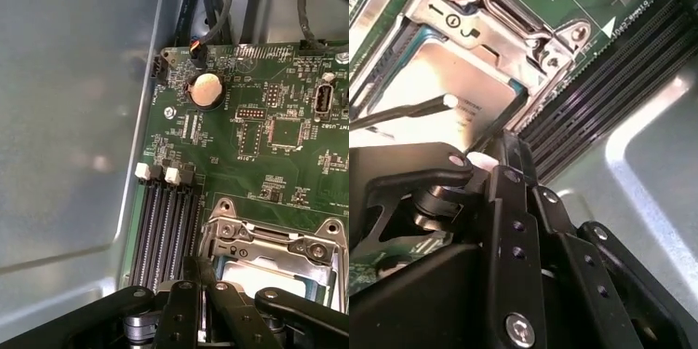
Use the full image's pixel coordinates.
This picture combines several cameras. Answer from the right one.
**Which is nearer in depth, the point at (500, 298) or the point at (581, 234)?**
the point at (500, 298)

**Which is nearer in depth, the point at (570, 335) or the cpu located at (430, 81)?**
the point at (570, 335)

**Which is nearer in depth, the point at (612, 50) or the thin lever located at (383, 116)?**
the thin lever located at (383, 116)

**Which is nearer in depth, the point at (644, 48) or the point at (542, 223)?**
the point at (542, 223)

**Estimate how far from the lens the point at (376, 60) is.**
10.9 centimeters

